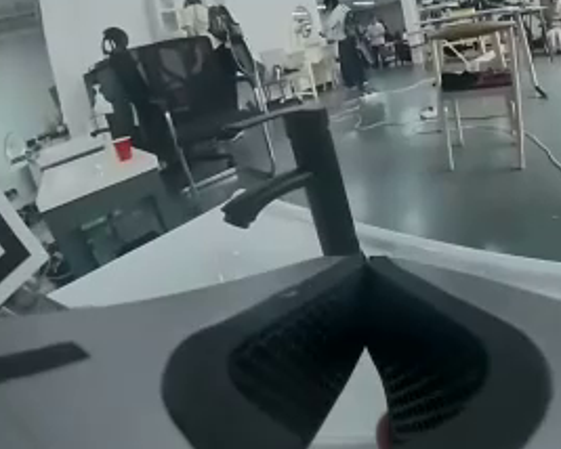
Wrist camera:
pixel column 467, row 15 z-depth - 1.24 meters.
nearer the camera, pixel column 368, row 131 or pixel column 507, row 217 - Pixel column 507, row 217.
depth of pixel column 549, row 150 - 1.15 meters.
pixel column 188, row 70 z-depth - 1.97 meters.
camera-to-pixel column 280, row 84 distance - 4.31 meters.
